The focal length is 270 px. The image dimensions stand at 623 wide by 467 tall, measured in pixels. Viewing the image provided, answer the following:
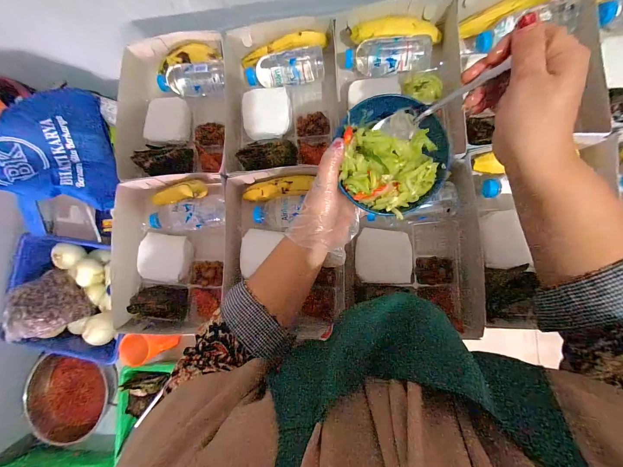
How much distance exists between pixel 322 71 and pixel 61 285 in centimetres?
85.3

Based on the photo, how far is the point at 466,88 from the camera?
0.265 m

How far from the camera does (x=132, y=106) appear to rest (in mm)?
527

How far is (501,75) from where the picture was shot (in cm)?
25.3

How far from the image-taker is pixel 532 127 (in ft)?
0.739

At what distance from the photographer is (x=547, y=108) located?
21.9 cm

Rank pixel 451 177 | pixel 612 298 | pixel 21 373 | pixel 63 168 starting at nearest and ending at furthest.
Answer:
1. pixel 612 298
2. pixel 451 177
3. pixel 63 168
4. pixel 21 373

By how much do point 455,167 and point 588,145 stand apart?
20.5 centimetres

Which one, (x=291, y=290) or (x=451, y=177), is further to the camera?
(x=451, y=177)

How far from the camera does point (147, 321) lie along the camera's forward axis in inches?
19.29

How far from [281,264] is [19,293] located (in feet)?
2.432

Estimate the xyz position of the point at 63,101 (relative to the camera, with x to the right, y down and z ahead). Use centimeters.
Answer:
(-55.2, -29.5, 60.0)

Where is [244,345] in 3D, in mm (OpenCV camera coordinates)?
(-76, 126, 305)

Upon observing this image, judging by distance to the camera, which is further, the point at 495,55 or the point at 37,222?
the point at 37,222

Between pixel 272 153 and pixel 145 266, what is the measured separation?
319 millimetres

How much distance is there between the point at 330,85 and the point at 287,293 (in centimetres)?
42.5

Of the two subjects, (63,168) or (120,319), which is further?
(63,168)

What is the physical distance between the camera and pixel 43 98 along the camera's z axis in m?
0.576

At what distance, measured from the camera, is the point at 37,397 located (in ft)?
2.476

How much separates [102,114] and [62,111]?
85mm

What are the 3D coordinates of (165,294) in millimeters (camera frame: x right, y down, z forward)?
(-268, 112, 493)

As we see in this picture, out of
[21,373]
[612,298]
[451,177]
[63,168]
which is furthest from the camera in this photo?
[21,373]

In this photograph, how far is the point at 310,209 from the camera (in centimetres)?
31.5
